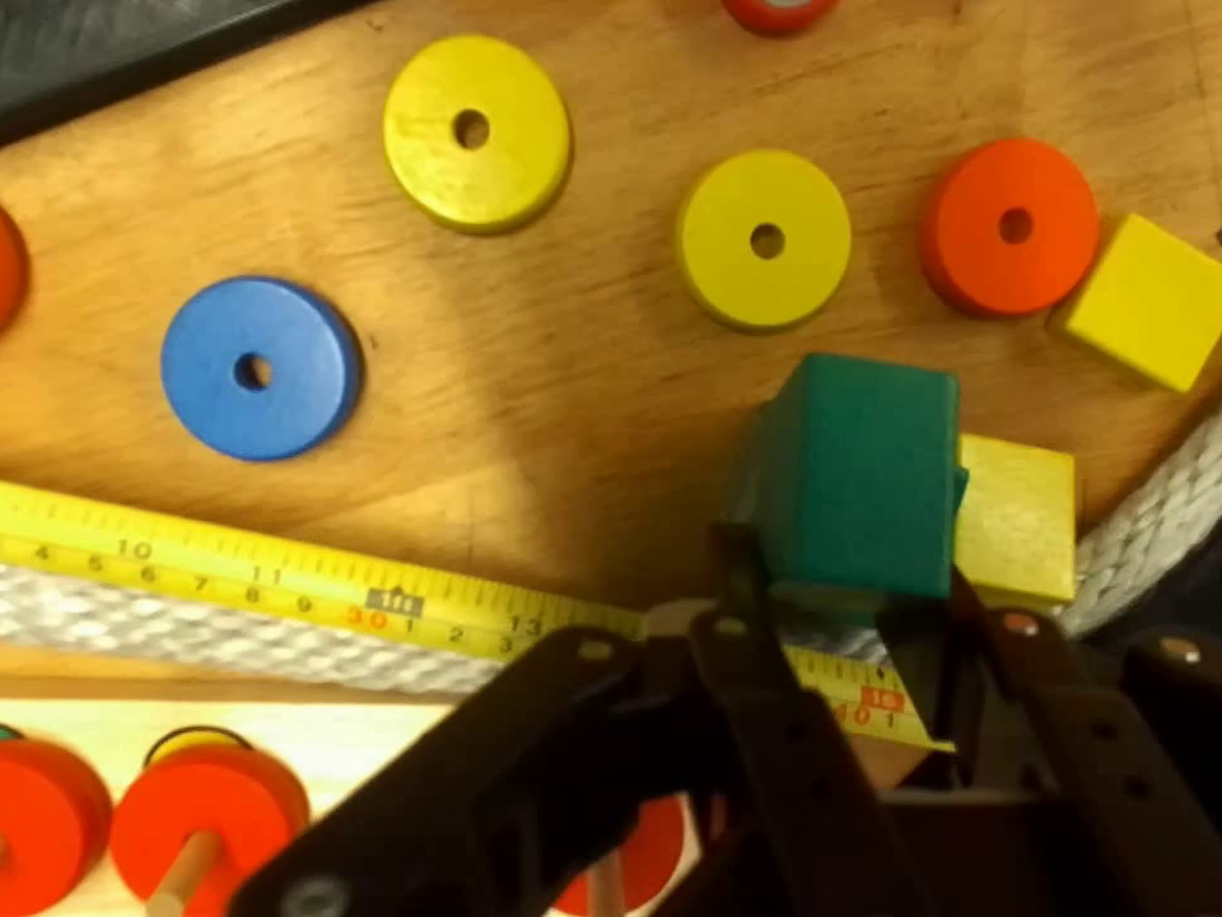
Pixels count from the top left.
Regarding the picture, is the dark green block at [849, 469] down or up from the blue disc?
Down.
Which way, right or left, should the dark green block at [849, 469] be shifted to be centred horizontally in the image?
Left.
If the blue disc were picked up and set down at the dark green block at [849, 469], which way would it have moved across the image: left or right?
Right.
